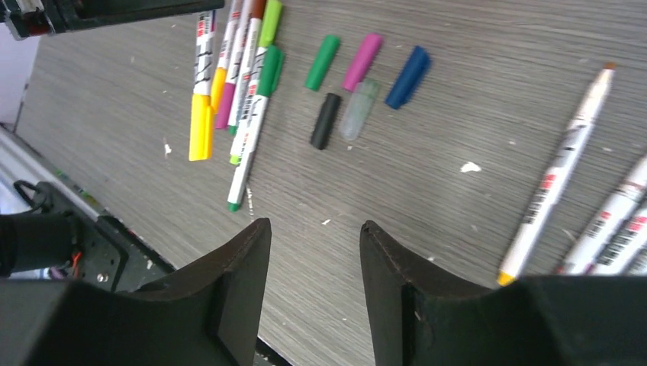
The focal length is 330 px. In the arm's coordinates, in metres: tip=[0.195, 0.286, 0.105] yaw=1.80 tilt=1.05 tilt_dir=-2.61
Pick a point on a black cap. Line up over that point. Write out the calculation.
Black cap: at (326, 118)
Going straight down, the gripper lands at: (376, 224)
Error right in the picture ≈ -0.031 m
Error up in the picture ≈ 0.077 m
Picture right, in the arm's axes = (cos(yaw), sin(yaw)) = (cos(1.80), sin(1.80)) = (-0.227, 0.974)
Picture up, in the arm's axes = (-sin(yaw), cos(yaw)) = (-0.974, -0.227)
Move = error right * picture right + error up * picture up = -0.031 * (-0.227, 0.974) + 0.077 * (-0.974, -0.227) = (-0.068, -0.048) m
Target = tip + move = (0.195, 0.286) + (-0.068, -0.048) = (0.127, 0.238) m
Distance to move = sqrt((-0.068)^2 + (-0.048)^2) = 0.083 m
Lined up already (within 0.02 m)? 0.083 >= 0.02, so no
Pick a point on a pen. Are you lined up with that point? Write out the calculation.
Pen: at (275, 56)
Going straight down, the gripper lands at: (376, 224)
Error right in the picture ≈ -0.076 m
Error up in the picture ≈ 0.134 m
Picture right, in the arm's axes = (cos(yaw), sin(yaw)) = (cos(1.80), sin(1.80)) = (-0.227, 0.974)
Picture up, in the arm's axes = (-sin(yaw), cos(yaw)) = (-0.974, -0.227)
Move = error right * picture right + error up * picture up = -0.076 * (-0.227, 0.974) + 0.134 * (-0.974, -0.227) = (-0.113, -0.104) m
Target = tip + move = (0.195, 0.286) + (-0.113, -0.104) = (0.082, 0.182) m
Distance to move = sqrt((-0.113)^2 + (-0.104)^2) = 0.154 m
Lined up (within 0.02 m)? 0.154 >= 0.02, so no
